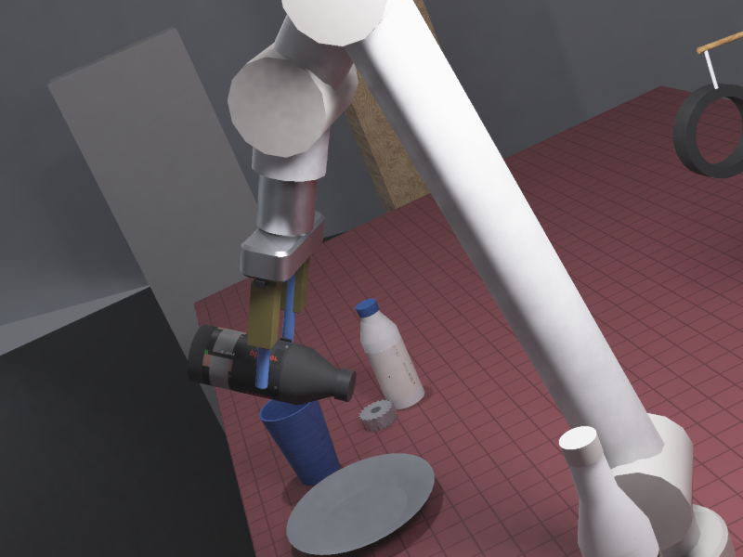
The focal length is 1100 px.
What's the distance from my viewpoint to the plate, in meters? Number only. 1.33
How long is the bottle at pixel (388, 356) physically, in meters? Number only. 0.16
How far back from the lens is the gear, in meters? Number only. 1.49
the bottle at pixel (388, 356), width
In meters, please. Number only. 0.05
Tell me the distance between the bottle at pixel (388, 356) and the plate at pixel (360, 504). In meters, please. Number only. 0.24
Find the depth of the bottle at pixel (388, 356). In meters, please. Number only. 1.49
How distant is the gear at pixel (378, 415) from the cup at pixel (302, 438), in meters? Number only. 0.14
